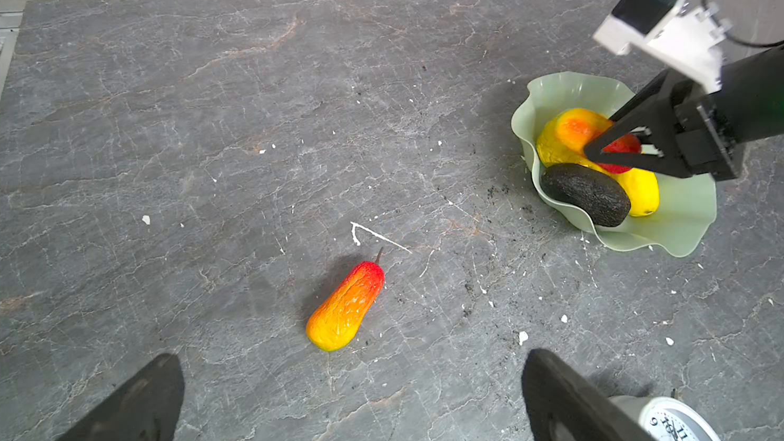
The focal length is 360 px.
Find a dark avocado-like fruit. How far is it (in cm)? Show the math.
Location: (577, 186)
Opposite edges: (578, 206), (598, 172)
Apparent size = √((598 − 578)² + (206 − 172)²) = 39 px
Real size ≈ 4.0 cm
Depth = focal length × real size / apparent size = 360 × 4.0 / 39 = 36.9 cm
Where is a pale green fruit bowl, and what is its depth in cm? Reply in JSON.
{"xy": [676, 227], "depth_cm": 36.8}
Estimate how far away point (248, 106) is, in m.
0.43
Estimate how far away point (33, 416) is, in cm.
26.4
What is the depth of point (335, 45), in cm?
50.5
